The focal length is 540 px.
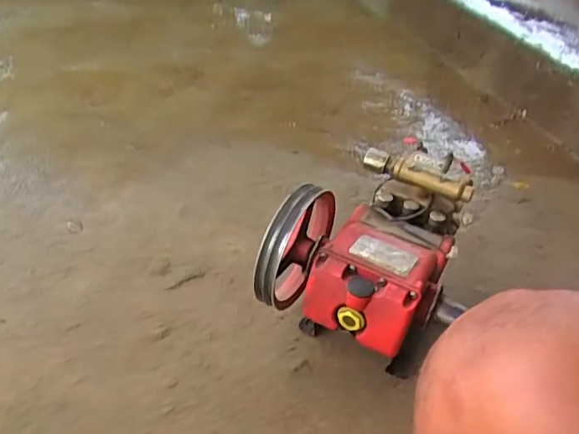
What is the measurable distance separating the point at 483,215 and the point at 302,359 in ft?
1.823

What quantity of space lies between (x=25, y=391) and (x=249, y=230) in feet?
1.458

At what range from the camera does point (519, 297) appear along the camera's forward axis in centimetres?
25.4

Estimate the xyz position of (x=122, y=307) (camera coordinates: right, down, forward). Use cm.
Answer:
(-25.5, 13.9, 82.7)

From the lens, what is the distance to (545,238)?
108.2 centimetres

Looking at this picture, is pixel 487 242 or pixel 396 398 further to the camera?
pixel 487 242

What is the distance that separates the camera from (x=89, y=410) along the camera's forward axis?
69.0 cm

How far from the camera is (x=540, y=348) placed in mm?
217

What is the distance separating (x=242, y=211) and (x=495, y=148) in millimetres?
736

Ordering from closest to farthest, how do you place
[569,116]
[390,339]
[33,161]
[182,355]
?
1. [390,339]
2. [182,355]
3. [33,161]
4. [569,116]

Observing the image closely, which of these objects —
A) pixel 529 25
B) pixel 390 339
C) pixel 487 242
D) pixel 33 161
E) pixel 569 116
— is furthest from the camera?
pixel 529 25

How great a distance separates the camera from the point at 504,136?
4.753 feet

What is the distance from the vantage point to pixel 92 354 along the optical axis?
29.36 inches

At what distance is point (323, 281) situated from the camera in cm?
68.1

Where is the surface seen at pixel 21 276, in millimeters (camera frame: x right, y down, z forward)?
(-422, 94, 850)

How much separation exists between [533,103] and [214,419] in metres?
1.247

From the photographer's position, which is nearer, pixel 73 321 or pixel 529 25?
pixel 73 321

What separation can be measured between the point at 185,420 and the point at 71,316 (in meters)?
0.248

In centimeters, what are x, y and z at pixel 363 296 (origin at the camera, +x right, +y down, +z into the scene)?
(9.0, 9.7, 65.9)

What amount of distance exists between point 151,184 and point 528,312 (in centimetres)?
93.2

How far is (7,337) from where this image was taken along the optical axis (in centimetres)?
77.0

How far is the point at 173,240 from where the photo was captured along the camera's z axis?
95.8cm
